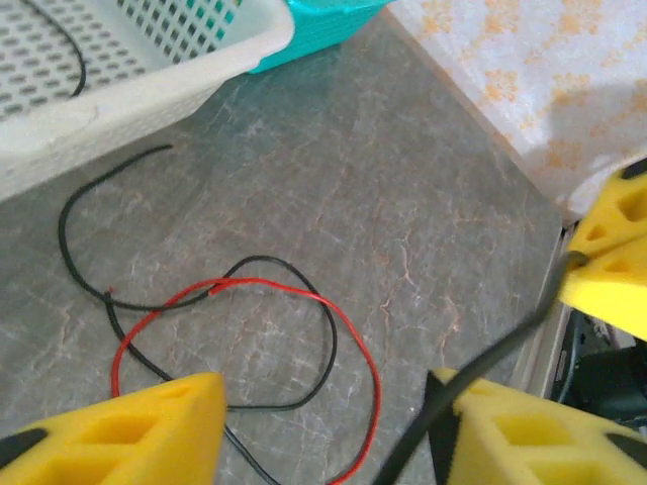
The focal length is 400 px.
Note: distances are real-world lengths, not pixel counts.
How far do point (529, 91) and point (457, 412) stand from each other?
64.0cm

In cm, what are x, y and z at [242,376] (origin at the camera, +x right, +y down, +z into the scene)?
(-4.8, 8.4, 25.0)

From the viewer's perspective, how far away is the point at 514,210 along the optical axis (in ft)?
1.71

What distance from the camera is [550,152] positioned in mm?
611

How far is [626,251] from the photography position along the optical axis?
119 mm

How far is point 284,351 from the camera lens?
27.2cm

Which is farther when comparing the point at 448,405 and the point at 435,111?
the point at 435,111

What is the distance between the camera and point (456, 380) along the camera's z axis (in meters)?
0.08

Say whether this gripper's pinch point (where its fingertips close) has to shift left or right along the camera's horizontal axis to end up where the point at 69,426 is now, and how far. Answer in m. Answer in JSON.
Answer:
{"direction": "left", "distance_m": 0.043}

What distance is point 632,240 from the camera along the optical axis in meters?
0.12

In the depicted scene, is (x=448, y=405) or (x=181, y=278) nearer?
(x=448, y=405)

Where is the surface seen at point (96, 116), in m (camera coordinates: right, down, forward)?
(-0.090, -0.051, 0.160)

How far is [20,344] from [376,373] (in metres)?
0.22

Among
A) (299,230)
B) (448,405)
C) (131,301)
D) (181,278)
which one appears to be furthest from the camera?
(299,230)

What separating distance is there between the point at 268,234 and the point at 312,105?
0.17 metres

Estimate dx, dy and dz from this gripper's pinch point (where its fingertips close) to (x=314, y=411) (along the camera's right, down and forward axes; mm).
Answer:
(-4, 77, 170)

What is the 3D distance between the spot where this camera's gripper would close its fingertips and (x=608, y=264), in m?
0.10

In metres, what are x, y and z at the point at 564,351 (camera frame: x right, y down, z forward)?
(0.270, 0.118, 0.433)

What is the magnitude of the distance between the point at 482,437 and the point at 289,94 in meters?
0.38

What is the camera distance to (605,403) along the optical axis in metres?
0.37

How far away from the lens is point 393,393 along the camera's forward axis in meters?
0.30

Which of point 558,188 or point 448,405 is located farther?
point 558,188

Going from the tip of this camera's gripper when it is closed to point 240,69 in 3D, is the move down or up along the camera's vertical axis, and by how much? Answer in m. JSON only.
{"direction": "up", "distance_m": 0.132}

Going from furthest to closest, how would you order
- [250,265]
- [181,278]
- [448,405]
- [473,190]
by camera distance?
1. [473,190]
2. [250,265]
3. [181,278]
4. [448,405]

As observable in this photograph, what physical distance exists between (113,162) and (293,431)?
21.6 centimetres

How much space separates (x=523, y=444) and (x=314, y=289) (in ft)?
0.78

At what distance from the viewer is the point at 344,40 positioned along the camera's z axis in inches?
19.16
